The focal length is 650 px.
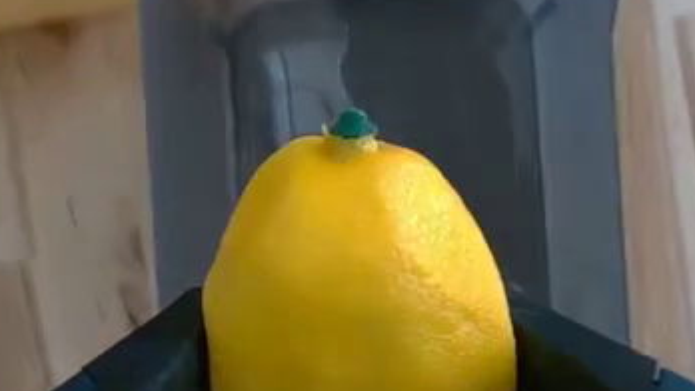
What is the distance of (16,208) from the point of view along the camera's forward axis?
25.9 centimetres

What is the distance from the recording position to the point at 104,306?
0.847ft

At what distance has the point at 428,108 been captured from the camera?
0.259 meters

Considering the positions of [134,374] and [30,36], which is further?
[30,36]

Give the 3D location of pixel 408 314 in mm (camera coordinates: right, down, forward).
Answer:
(7, 15, 82)

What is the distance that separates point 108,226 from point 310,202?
0.645ft

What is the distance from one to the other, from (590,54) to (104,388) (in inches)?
9.39

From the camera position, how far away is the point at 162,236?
0.849ft

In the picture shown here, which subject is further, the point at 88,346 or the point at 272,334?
the point at 88,346

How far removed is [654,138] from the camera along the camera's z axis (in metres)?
0.259

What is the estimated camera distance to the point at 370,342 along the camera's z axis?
8.2 cm

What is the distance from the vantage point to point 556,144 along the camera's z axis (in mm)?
259

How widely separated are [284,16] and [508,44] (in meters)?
0.089

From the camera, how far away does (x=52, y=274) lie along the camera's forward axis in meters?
0.258

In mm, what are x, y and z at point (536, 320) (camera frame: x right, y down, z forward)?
(26, 18, 93)

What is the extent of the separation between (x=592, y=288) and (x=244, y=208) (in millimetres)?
203

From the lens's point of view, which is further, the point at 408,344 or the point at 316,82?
the point at 316,82
